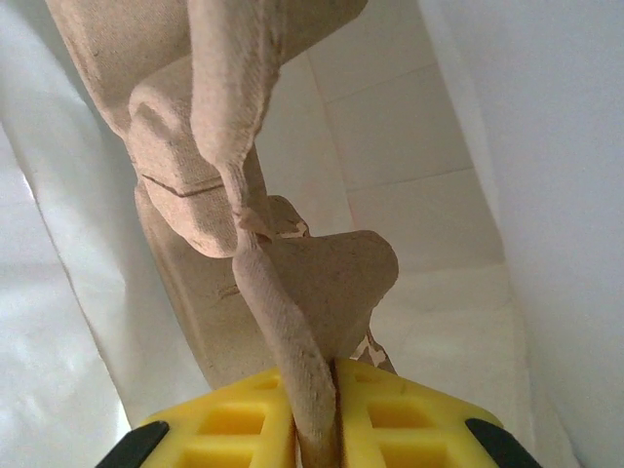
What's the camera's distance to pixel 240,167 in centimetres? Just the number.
7.3
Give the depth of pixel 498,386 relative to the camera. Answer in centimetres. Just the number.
29.7
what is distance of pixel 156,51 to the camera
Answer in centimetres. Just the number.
9.9
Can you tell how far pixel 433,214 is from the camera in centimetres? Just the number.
29.4
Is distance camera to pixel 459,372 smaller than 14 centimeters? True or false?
False.
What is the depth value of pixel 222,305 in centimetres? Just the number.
12.4
